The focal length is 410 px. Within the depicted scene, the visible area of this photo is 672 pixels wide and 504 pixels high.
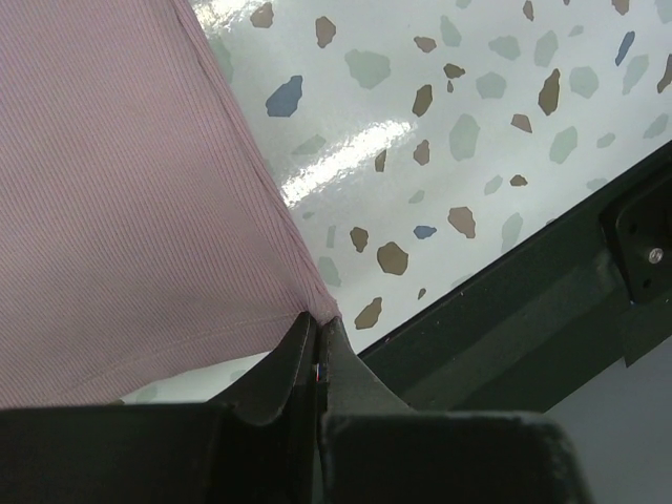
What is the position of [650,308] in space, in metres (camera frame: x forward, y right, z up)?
(0.255, 0.194, -0.033)

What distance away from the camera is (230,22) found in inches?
5.99

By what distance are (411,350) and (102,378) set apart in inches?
5.81

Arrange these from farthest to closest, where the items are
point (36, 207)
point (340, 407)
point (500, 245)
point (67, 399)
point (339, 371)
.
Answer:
1. point (500, 245)
2. point (67, 399)
3. point (36, 207)
4. point (339, 371)
5. point (340, 407)

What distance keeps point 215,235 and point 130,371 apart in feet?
0.242

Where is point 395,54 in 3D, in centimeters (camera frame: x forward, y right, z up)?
(17.2, 2.2, 8.5)

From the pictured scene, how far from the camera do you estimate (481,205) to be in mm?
206

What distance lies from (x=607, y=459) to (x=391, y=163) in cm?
27.7

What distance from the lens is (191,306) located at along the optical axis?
0.578ft

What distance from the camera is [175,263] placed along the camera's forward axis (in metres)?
0.167

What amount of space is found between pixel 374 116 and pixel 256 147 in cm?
5.3

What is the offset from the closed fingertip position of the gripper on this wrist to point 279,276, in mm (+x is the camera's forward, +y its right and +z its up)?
(31, -19, 15)

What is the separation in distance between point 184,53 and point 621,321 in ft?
0.913

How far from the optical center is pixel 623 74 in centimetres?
20.5

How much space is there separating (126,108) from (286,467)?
0.146m

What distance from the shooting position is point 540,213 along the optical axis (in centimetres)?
21.7

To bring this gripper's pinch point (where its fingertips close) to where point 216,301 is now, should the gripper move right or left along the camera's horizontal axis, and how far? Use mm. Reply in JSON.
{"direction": "left", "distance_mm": 46}

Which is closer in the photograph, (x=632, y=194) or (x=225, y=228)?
(x=225, y=228)

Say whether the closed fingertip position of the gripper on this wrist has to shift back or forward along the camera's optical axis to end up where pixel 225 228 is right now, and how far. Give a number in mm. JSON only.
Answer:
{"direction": "forward", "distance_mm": 21}

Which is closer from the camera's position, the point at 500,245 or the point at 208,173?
the point at 208,173

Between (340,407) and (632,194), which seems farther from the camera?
(632,194)

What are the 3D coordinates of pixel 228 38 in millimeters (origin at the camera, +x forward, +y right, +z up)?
(154, -43, 82)

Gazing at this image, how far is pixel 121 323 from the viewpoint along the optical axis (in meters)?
0.172

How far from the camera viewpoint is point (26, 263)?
155 mm

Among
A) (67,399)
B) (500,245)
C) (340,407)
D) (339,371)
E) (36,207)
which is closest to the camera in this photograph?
(340,407)

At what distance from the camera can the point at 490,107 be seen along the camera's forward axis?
19.1cm

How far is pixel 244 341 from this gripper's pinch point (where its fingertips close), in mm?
58
